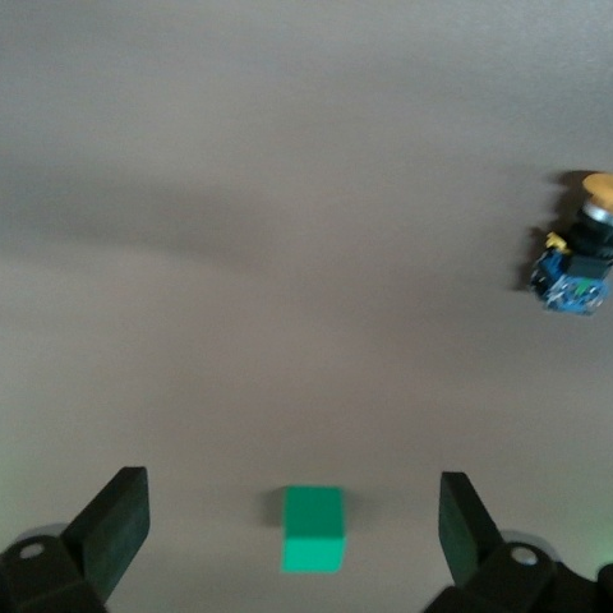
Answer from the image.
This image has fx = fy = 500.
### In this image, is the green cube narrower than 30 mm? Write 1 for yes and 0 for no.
0

